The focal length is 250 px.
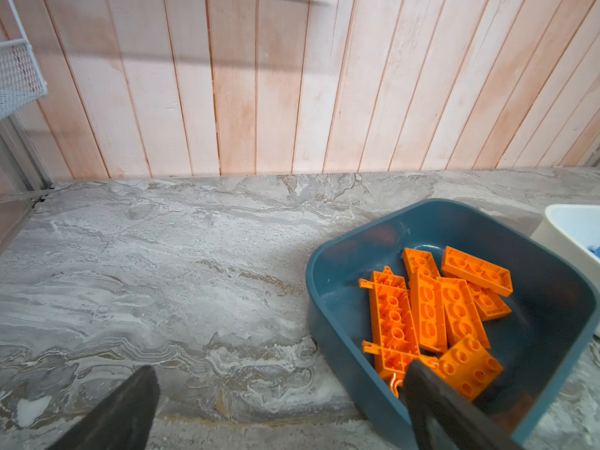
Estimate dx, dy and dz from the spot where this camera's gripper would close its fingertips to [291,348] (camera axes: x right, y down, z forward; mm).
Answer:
(0, 51, 133)

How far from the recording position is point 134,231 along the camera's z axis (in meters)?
0.306

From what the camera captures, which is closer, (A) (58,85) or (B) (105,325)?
(B) (105,325)

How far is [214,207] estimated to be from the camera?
36.2 centimetres

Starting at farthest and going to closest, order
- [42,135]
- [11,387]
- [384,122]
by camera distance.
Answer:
[384,122], [42,135], [11,387]

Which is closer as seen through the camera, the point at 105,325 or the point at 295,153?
the point at 105,325

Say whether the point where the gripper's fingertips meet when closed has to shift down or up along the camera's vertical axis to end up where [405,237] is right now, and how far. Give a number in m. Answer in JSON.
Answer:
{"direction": "up", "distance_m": 0.038}

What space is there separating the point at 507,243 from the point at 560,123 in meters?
0.509

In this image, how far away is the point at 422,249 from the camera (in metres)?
0.341

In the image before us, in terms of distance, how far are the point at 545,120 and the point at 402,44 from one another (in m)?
0.395

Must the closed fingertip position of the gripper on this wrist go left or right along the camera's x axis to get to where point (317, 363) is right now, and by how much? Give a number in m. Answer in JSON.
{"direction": "right", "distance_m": 0.023}

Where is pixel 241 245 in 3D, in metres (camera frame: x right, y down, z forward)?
(-0.075, 0.024, 0.311)

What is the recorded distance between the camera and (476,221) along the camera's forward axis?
312 millimetres

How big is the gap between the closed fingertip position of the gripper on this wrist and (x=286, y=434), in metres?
0.125

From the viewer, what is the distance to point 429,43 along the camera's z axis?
43.9cm

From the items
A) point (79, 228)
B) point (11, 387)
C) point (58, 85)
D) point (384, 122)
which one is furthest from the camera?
point (384, 122)

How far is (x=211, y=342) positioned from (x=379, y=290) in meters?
0.170

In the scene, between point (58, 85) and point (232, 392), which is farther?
point (58, 85)

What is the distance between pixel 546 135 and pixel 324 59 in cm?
55.2

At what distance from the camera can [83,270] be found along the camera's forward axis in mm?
255

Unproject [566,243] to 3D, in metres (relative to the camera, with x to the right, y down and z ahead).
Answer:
(0.283, 0.019, 0.294)

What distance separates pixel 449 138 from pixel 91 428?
65.0cm

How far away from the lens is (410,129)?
1.700 feet

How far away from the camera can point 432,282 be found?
0.265 m

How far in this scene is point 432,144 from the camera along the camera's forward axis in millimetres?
552

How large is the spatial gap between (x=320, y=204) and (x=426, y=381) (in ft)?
1.073

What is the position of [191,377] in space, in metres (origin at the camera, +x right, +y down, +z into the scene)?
(-0.090, 0.117, 0.196)
